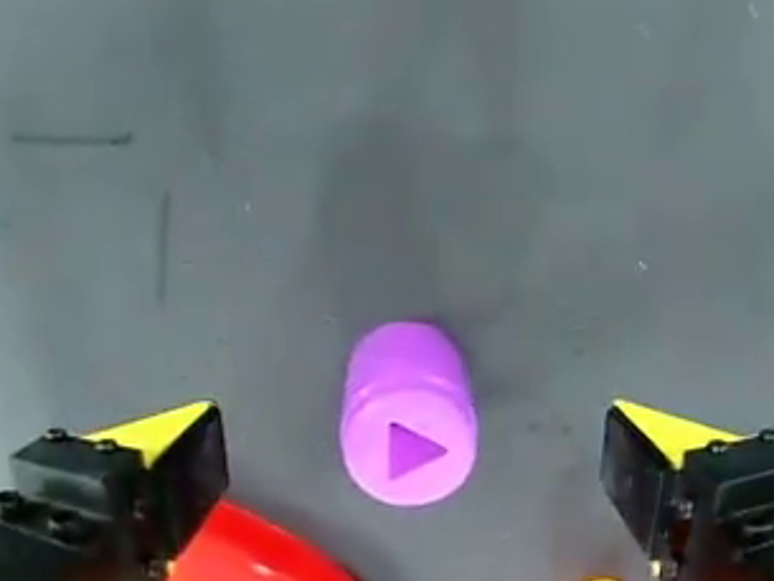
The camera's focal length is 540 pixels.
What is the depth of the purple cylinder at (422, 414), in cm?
12.1
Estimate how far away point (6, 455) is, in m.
0.156
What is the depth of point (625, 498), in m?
0.095
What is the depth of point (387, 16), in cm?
15.5
